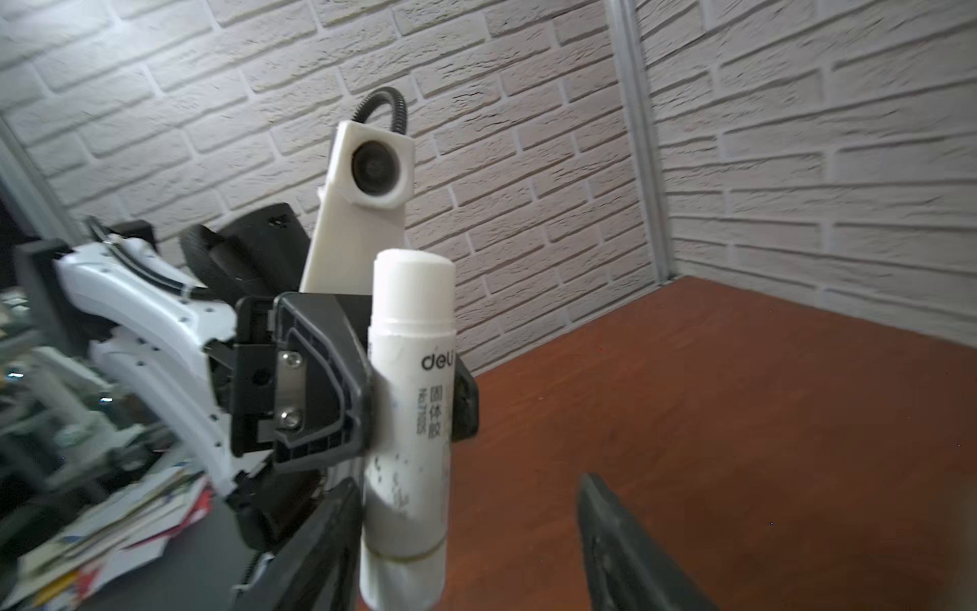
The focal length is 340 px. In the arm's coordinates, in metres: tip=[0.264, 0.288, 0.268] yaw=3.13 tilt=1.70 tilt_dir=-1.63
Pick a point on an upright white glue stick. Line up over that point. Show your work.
Upright white glue stick: pixel (413, 296)
Going straight down, the gripper lands at: (464, 494)
Offset right in the picture ≈ 0.006 m, ignoring height (the point only appears left of the landing spot because of the viewpoint)
Offset up in the picture ≈ 0.009 m
Picture right, in the arm's axes = (cos(yaw), sin(yaw)) = (cos(3.13), sin(3.13)) = (-1.000, 0.012)
Picture up, in the arm's axes = (-sin(yaw), cos(yaw)) = (-0.012, -1.000)
Move = offset right × picture right + offset up × picture up = 0.006 × (-1.000, 0.012) + 0.009 × (-0.012, -1.000) = (-0.006, -0.009) m
Target = tip + move = (0.264, 0.288) + (-0.006, -0.009) = (0.258, 0.279) m
Length of the move = √((-0.006)² + (-0.009)²) = 0.011 m
Lined up to begin with (within 0.02 m)? 0.011 < 0.02, so yes
